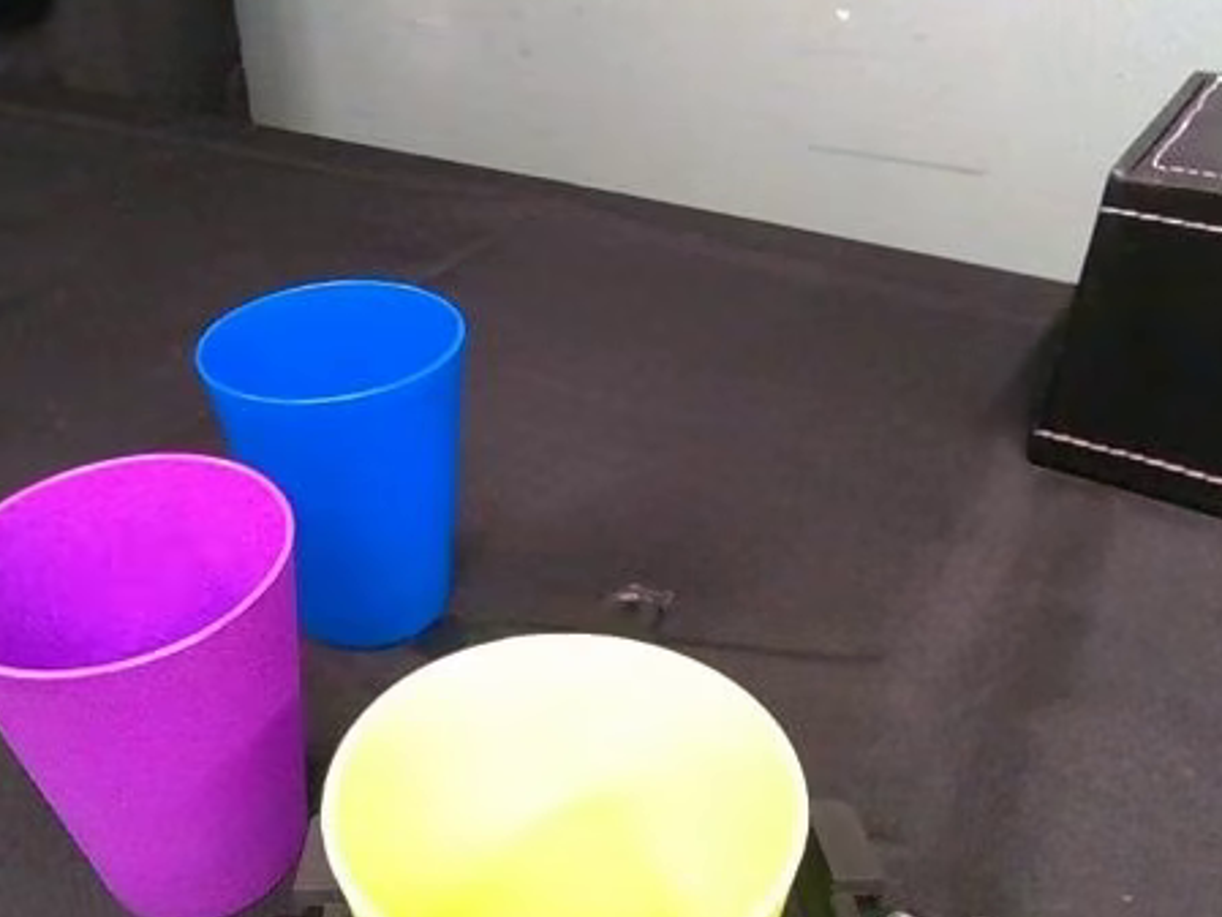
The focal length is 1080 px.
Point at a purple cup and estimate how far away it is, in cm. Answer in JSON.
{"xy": [112, 610], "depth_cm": 22.7}
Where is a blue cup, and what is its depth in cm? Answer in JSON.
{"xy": [360, 469], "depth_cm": 24.3}
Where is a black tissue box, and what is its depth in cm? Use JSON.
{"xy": [1215, 371], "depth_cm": 29.9}
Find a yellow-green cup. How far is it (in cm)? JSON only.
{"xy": [567, 814], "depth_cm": 17.7}
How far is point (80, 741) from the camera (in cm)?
17.4
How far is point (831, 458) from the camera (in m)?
0.352
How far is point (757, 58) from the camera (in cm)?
75.1
